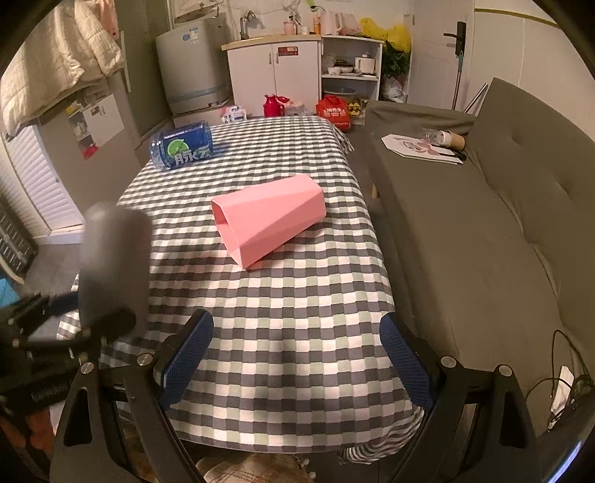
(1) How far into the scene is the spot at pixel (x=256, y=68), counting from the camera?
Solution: about 53.3 inches
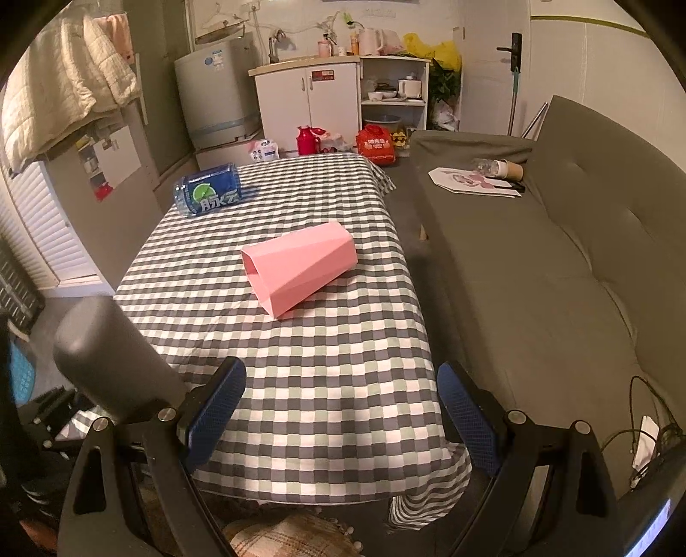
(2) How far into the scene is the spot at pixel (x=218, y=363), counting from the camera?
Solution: about 8.3 inches
